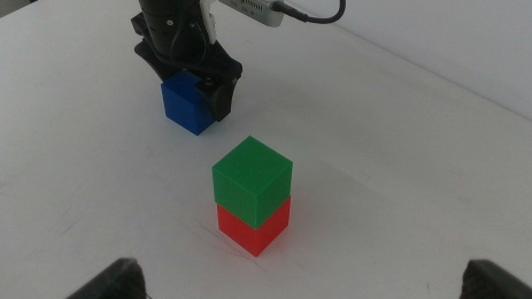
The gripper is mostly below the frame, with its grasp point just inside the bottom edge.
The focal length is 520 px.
Prompt: What's the distance from the claw tips to the green cube seen at (251, 174)?
Response: about 33 cm

